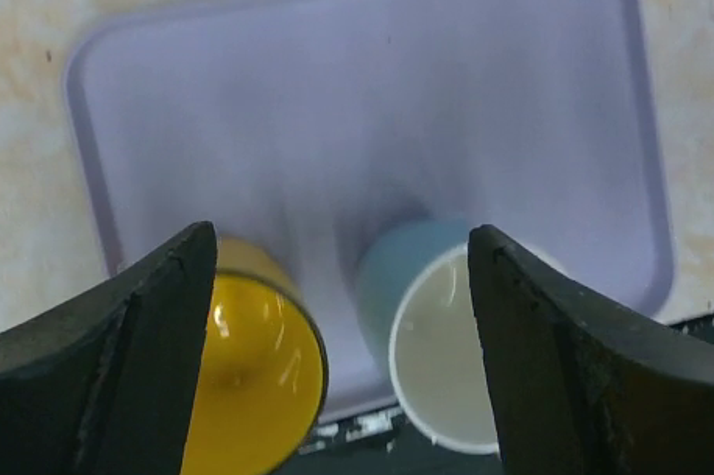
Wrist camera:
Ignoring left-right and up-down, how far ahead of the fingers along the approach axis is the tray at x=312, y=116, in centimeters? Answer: 14.0 cm.
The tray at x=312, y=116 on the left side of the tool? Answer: Yes.
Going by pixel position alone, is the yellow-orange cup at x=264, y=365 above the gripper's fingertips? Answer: No.
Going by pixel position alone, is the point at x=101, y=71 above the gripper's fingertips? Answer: Yes.
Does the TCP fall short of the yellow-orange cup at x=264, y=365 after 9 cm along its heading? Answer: No.
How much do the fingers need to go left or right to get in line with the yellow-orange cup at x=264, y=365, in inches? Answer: Left 1.5 in.
